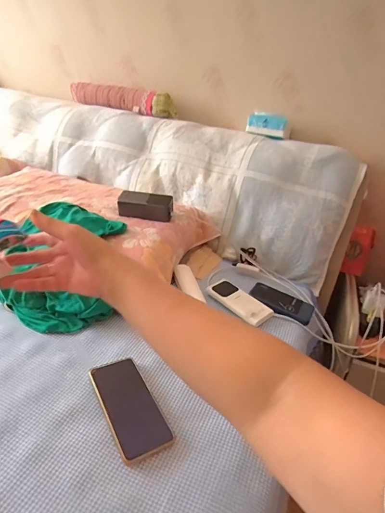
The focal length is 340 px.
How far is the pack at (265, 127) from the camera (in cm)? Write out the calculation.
Opposite edges: (247, 121), (290, 129)
True size across the line of sight ~ 13.2 cm
Size in pixels = sqrt((290 - 247)**2 + (129 - 121)**2) = 44 px
Depth = focal length * true size / size in pixels = 340 * 13.2 / 44 = 102.0 cm
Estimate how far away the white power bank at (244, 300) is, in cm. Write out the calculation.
Opposite edges: (211, 285), (266, 321)
True size across the line of sight ~ 14.7 cm
Size in pixels = sqrt((266 - 211)**2 + (321 - 285)**2) = 66 px
Depth = focal length * true size / size in pixels = 340 * 14.7 / 66 = 75.7 cm
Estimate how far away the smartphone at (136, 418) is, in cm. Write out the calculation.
Opposite edges: (105, 365), (150, 455)
True size across the line of sight ~ 15.5 cm
Size in pixels = sqrt((150 - 105)**2 + (455 - 365)**2) = 101 px
Depth = focal length * true size / size in pixels = 340 * 15.5 / 101 = 52.2 cm
